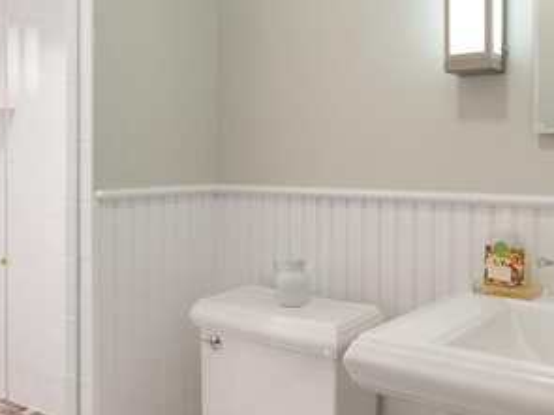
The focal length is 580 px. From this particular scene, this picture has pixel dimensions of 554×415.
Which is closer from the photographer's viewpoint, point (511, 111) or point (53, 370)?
point (511, 111)

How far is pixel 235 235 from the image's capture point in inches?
82.1

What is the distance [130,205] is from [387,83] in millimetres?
859

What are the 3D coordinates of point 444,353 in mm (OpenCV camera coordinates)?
(286, 247, 985)

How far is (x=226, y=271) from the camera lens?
6.92 feet

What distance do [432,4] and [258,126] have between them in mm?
736

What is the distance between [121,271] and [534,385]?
1.29 meters

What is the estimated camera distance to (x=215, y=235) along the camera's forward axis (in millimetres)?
2119

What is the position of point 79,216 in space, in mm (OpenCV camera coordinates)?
(-558, 20, 1799)

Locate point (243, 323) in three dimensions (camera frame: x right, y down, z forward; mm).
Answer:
(-83, 313, 1659)

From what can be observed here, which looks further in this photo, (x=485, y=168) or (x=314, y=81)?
(x=314, y=81)

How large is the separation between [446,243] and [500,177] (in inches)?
9.4

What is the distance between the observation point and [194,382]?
80.5 inches

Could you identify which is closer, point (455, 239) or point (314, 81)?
point (455, 239)

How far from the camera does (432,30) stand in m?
1.57

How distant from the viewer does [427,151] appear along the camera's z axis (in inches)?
63.5

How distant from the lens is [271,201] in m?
1.98

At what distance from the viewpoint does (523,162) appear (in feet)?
4.72

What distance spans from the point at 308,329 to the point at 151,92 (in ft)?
2.97

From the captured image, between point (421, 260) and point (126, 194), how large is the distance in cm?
89

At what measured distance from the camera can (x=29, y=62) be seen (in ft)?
6.12
